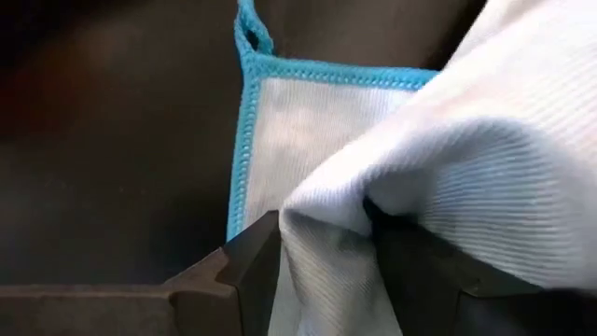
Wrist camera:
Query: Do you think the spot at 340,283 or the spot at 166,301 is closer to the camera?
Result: It's the spot at 166,301.
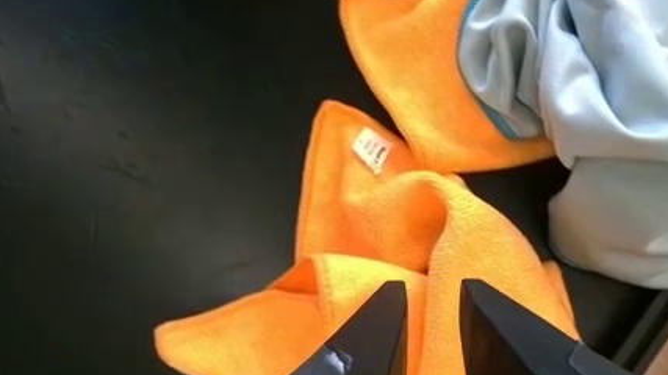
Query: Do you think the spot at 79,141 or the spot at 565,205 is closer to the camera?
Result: It's the spot at 565,205.
